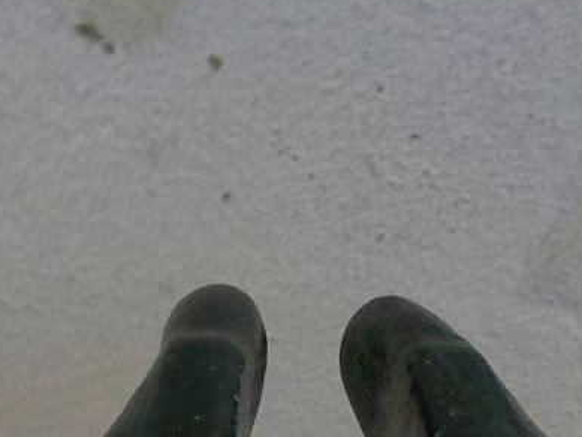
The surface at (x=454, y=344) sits 7.8 cm from the camera.
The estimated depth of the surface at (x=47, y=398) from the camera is 17.4 cm.
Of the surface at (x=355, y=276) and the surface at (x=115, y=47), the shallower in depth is the surface at (x=115, y=47).
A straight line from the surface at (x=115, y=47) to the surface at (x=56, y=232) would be 4.9 cm long.
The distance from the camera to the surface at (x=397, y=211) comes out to 16.5 cm.
